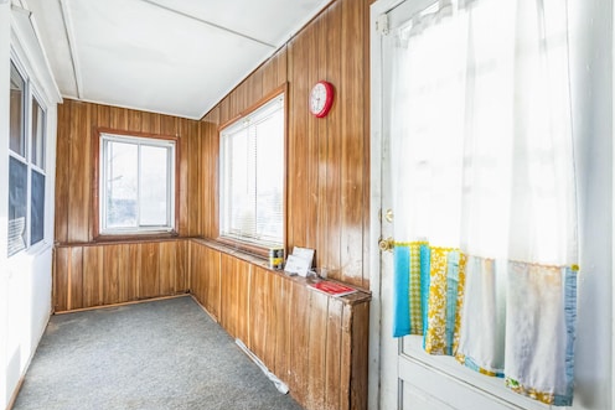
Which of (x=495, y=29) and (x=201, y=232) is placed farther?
(x=201, y=232)

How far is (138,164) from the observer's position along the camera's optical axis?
477 cm

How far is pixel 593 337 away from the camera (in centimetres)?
87

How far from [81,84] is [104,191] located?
142cm

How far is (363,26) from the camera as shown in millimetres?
1796

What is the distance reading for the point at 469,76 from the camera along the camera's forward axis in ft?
3.72

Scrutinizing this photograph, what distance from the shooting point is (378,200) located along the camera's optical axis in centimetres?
165

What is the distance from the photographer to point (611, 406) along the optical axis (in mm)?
827

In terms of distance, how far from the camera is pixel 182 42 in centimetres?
275

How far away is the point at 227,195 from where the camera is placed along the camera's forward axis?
4.06 meters

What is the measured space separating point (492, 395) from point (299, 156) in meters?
1.86

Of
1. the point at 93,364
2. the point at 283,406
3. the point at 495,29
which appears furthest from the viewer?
the point at 93,364

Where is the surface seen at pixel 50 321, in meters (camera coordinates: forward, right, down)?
(3.80, -2.86, 1.31)

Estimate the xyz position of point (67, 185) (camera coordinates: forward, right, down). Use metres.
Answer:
(4.33, -3.07, -0.26)

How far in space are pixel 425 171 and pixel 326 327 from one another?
3.43ft

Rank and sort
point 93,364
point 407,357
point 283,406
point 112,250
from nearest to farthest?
point 407,357
point 283,406
point 93,364
point 112,250

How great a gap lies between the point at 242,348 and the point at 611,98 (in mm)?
2985

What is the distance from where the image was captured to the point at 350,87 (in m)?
1.89

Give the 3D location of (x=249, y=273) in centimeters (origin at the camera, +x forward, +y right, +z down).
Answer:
(281, -49, 60)

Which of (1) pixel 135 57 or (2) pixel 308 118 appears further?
(1) pixel 135 57

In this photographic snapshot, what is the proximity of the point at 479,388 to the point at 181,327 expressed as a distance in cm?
313

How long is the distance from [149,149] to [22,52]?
2225mm

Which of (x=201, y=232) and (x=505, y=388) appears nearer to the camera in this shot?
(x=505, y=388)
